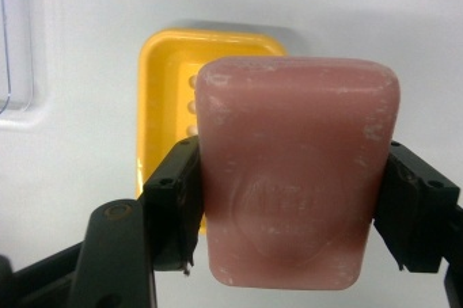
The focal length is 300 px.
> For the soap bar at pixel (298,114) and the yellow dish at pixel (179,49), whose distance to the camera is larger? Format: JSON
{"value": "yellow dish"}
